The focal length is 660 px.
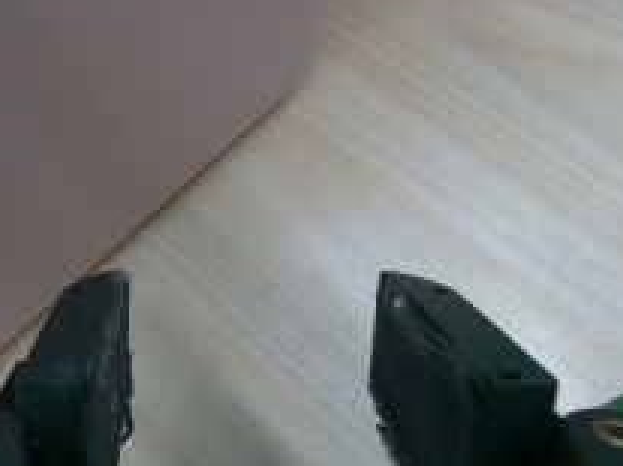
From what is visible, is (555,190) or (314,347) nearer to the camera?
(314,347)

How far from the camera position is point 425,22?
19.6 centimetres

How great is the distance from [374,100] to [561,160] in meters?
0.048

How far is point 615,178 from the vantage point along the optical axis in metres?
0.174

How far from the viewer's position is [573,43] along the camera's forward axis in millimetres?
196

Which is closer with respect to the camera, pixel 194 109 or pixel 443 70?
pixel 194 109

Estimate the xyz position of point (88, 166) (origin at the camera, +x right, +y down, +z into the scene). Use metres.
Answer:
(-0.043, -0.013, 0.122)

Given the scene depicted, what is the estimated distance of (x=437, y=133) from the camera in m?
0.176

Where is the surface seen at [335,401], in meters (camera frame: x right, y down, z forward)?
(0.005, 0.035, 0.137)

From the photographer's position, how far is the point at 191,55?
0.131 m

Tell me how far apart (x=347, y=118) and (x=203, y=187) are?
4.3 centimetres

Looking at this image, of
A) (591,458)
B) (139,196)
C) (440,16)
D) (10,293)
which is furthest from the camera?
(440,16)

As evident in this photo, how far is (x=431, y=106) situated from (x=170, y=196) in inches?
2.87

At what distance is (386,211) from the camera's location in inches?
6.40

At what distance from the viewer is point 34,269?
0.413 feet

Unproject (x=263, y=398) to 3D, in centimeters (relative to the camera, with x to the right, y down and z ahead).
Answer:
(-1.0, 3.5, 13.6)

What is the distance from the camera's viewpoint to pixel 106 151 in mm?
124

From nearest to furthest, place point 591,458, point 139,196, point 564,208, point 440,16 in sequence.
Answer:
point 591,458, point 139,196, point 564,208, point 440,16

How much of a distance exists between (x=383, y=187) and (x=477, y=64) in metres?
0.049

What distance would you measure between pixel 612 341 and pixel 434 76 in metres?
0.080

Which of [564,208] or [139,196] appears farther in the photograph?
[564,208]

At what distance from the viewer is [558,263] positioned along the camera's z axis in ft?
0.525
